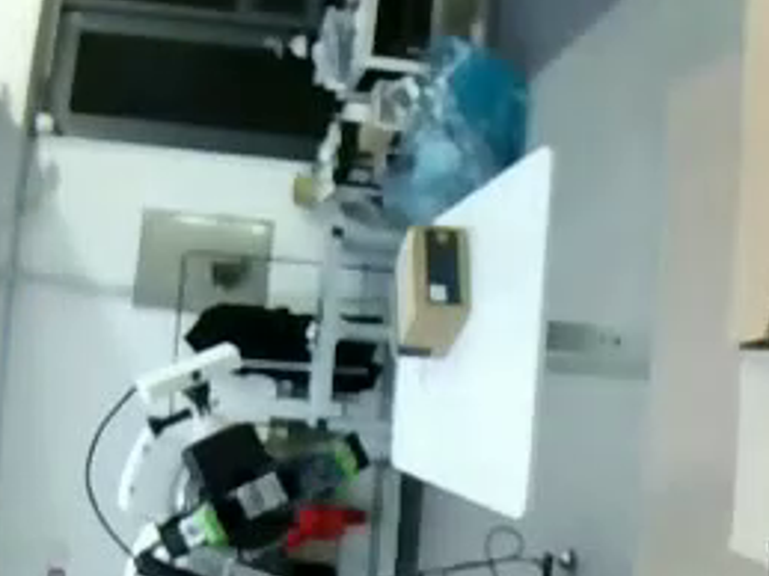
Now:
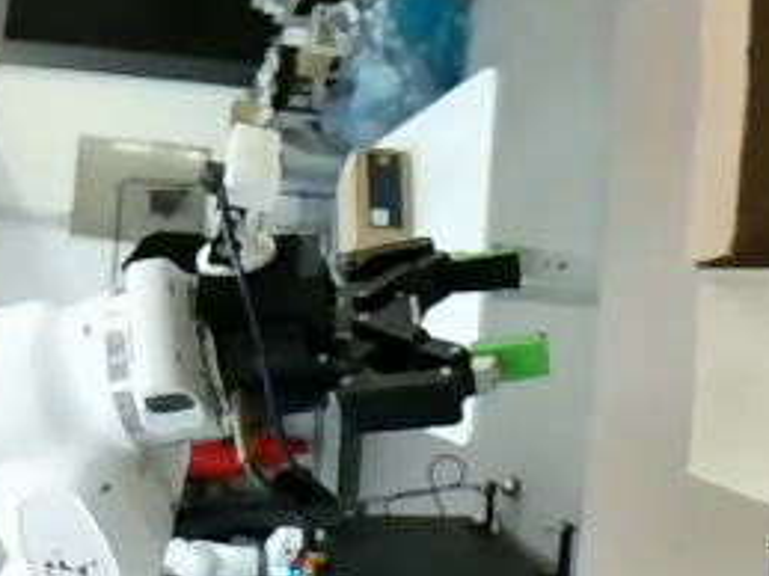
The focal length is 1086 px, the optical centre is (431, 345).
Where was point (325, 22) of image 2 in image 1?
[386, 98]
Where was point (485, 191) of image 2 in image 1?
[541, 268]
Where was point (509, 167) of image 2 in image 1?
[567, 243]
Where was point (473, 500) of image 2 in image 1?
[530, 572]
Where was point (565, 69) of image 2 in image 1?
[623, 146]
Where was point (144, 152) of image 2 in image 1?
[207, 225]
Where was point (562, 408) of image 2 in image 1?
[615, 479]
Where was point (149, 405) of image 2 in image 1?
moved
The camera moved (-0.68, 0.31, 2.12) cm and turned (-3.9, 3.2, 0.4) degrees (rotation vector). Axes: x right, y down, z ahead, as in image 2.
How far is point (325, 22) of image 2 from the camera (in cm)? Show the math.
Match in image 1: (386, 98)
Lens distortion: too large to triangulate
Depth by eye ≈ 477.0 cm
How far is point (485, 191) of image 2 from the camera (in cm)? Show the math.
Match in image 1: (541, 268)
Lens distortion: small
Without the rotation = (541, 268) rotated by (3.9, -3.2, -0.4) degrees = (480, 193)
Shift in x = 480 - 485 = -5 px, too small to triangulate
Depth by eye ≈ 163.0 cm
